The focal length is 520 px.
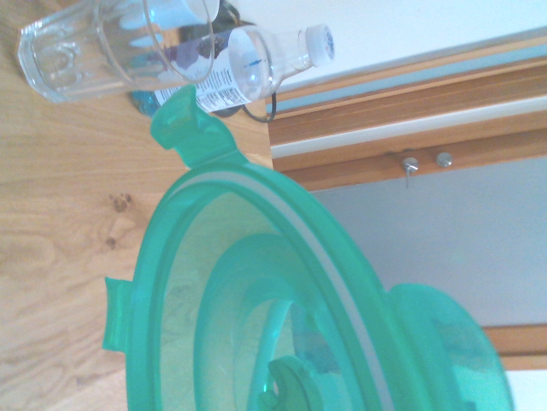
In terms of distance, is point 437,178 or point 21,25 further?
point 437,178

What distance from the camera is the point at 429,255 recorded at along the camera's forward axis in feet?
7.275

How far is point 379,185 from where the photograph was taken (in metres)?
2.281

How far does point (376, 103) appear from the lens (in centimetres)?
198.8

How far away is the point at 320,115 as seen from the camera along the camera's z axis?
210.6 cm

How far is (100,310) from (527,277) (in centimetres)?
200.7

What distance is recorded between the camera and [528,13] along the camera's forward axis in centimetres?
85.4

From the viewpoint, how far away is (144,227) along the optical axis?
514 millimetres

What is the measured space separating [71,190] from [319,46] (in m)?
0.242

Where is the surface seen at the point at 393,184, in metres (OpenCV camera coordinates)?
(0.513, -0.072, 2.255)

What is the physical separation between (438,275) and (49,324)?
2014 millimetres

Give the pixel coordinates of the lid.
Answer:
[255,300]

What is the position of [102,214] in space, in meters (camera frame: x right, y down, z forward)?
(-0.154, 0.012, 0.464)

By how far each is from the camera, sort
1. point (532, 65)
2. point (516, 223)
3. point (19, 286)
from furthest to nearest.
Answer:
1. point (516, 223)
2. point (532, 65)
3. point (19, 286)

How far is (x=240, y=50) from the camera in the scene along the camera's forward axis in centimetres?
45.5

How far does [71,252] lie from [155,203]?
12.0 centimetres

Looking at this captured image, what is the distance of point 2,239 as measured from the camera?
374 mm

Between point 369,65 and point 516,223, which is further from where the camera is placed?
point 516,223
